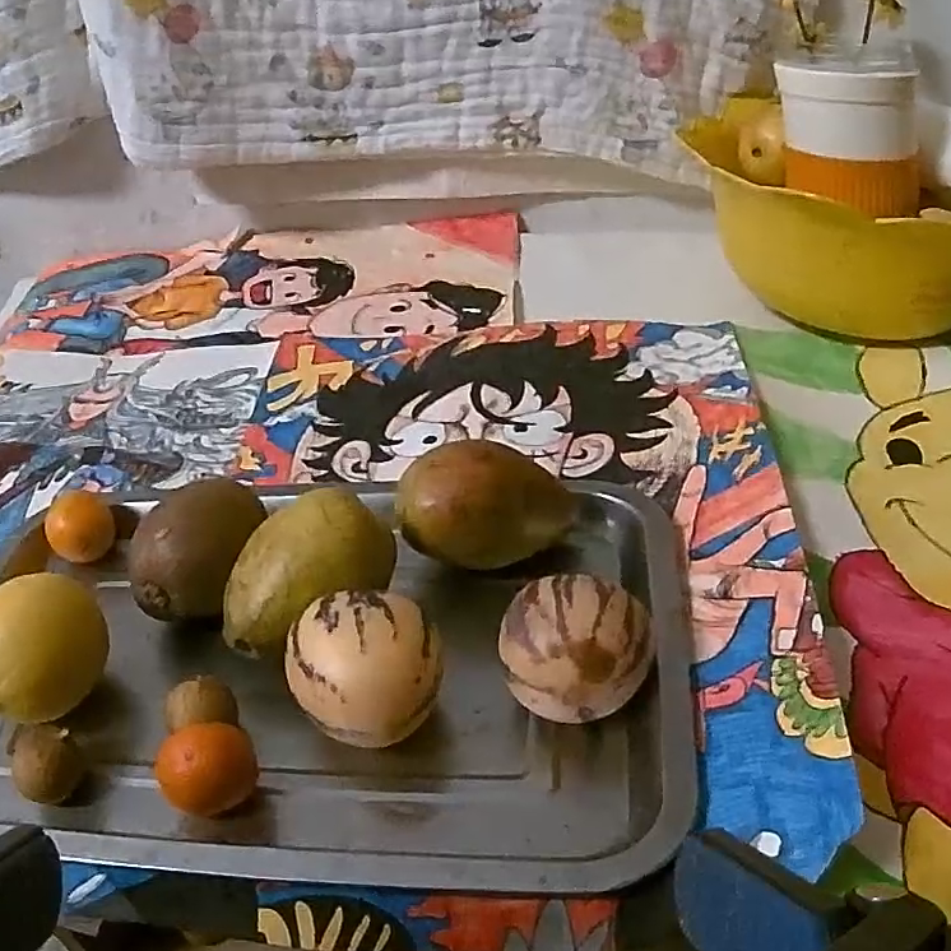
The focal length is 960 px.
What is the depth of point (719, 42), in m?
0.497
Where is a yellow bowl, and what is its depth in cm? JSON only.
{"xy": [827, 267], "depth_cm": 43.4}
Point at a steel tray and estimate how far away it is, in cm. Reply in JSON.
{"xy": [495, 796], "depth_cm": 30.9}
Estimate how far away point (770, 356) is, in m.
0.479
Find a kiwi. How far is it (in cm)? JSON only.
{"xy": [190, 537], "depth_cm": 37.0}
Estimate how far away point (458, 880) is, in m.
0.277
